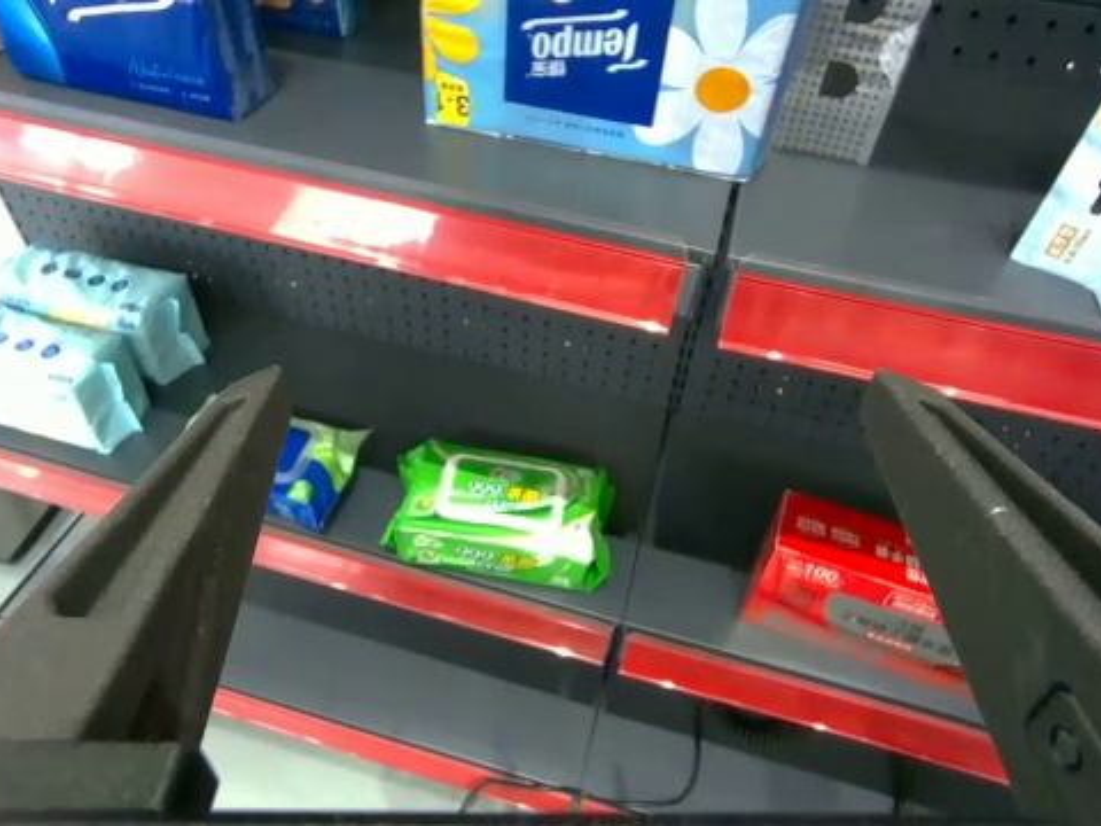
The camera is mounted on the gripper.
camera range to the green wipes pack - 65.4cm
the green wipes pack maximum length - 17.6cm
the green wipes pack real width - 11.0cm
